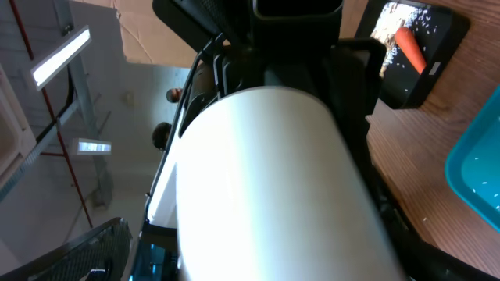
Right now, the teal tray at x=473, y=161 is 17.4 in from the gripper tips.
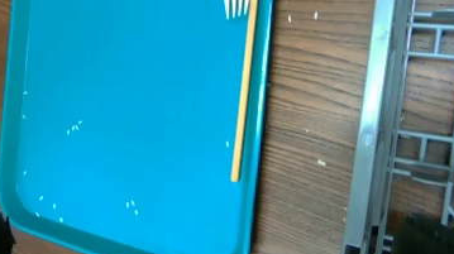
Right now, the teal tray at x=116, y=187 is 12.5 in from the gripper tips.
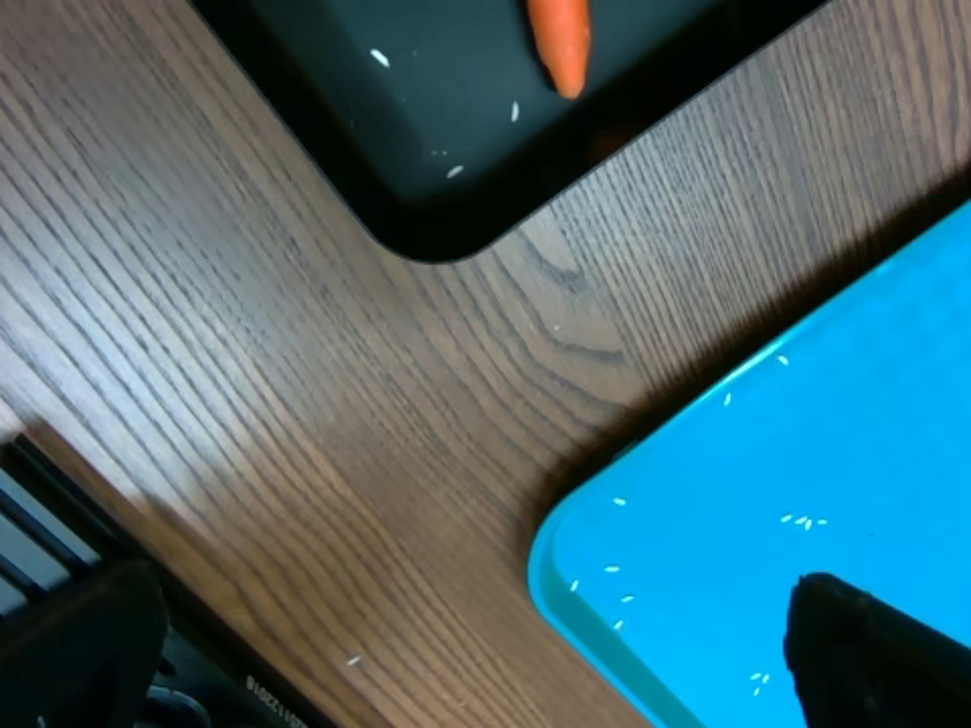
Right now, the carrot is 6.5 in from the gripper tips.
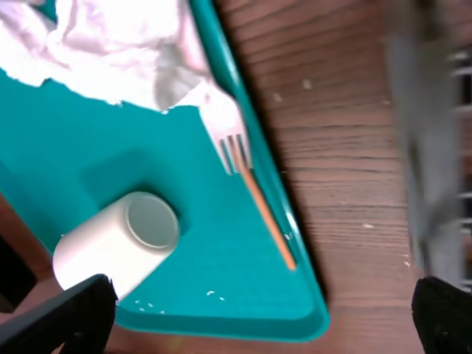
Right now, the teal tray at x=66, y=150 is 10.3 in from the gripper tips.
